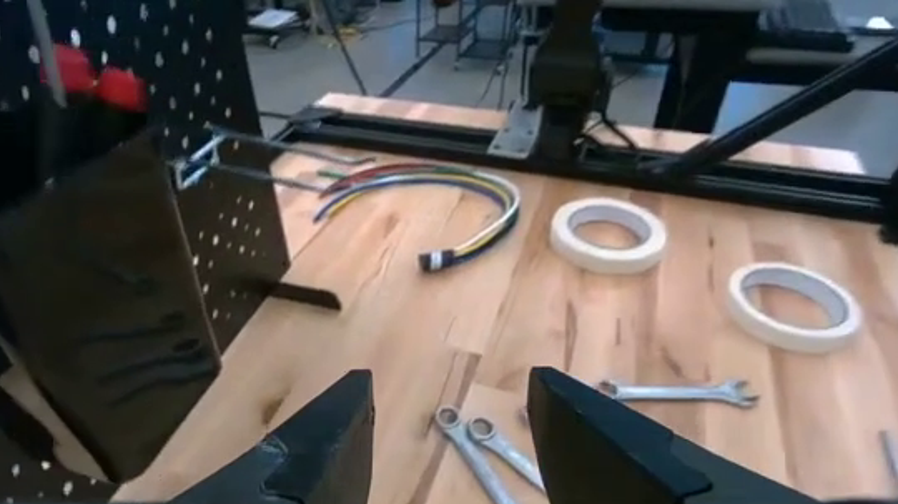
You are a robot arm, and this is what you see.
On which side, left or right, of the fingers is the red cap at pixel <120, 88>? left
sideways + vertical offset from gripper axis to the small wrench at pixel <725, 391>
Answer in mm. right 233 mm and down 145 mm
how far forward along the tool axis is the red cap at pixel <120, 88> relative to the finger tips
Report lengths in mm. 97 mm
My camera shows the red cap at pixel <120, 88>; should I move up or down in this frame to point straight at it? up
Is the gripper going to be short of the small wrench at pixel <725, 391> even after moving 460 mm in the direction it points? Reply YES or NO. NO
